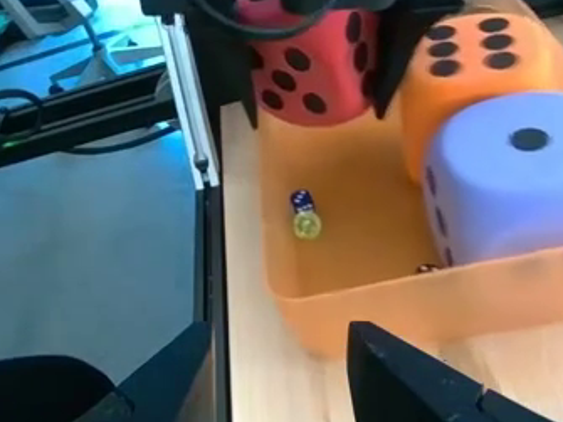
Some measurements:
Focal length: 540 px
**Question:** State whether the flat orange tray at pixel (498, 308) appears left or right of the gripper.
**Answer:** right

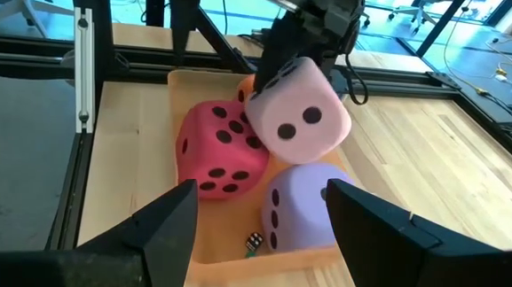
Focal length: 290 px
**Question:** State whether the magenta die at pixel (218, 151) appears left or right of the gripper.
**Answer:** left

